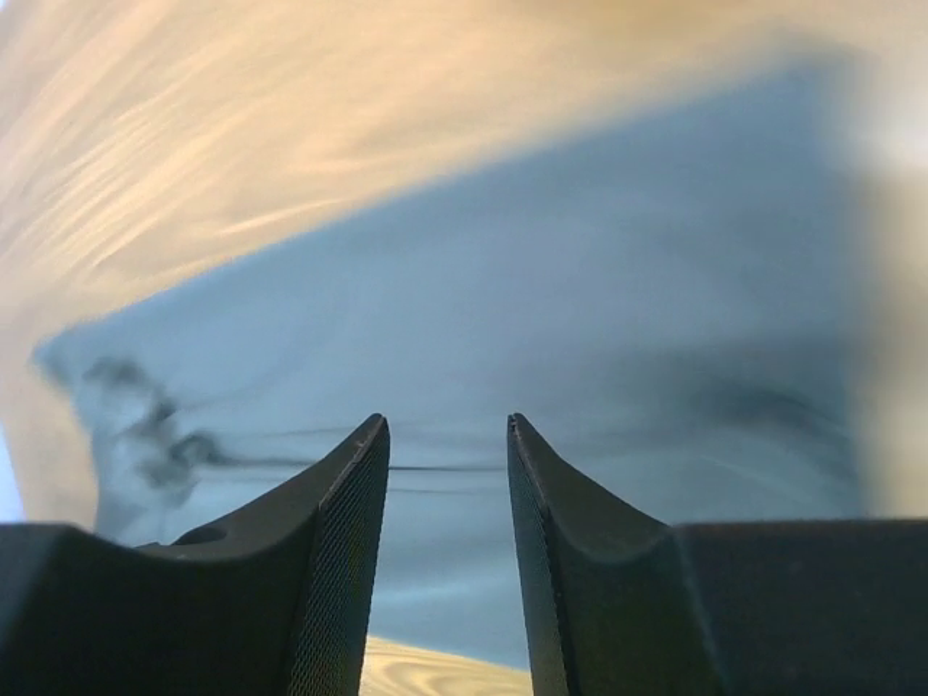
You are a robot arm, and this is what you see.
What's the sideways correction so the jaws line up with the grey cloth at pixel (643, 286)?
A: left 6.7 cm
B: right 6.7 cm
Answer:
B
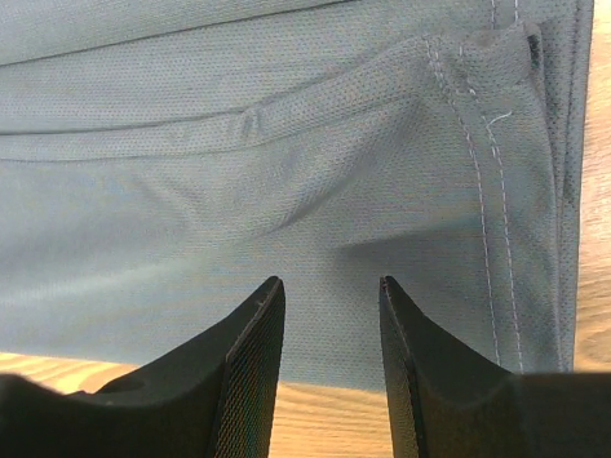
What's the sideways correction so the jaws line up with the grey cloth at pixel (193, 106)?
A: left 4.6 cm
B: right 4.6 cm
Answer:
A
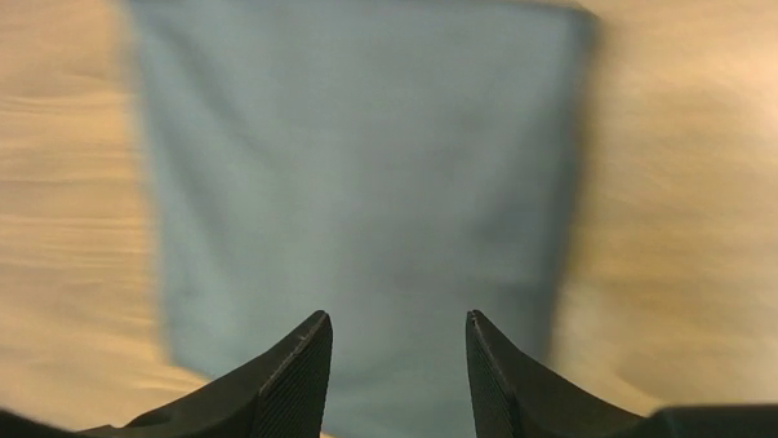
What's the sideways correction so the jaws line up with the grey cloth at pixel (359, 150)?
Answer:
left 1.9 cm
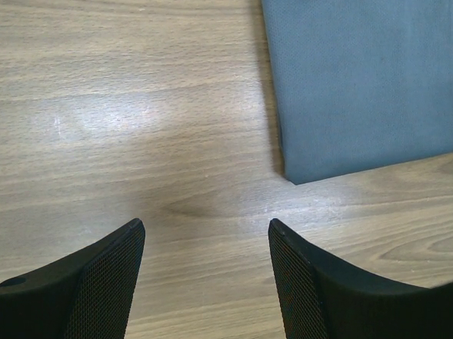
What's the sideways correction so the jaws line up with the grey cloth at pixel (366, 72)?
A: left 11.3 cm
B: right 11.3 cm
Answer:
B
